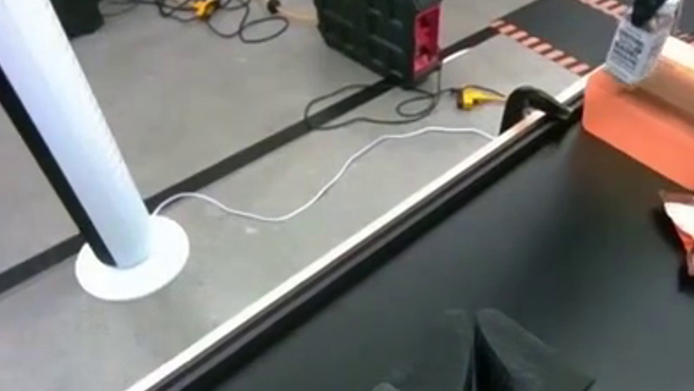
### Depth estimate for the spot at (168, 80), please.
Approx. 2.34m

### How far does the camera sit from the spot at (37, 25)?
Approx. 1.18m

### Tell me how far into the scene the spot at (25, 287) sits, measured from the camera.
Approx. 1.67m

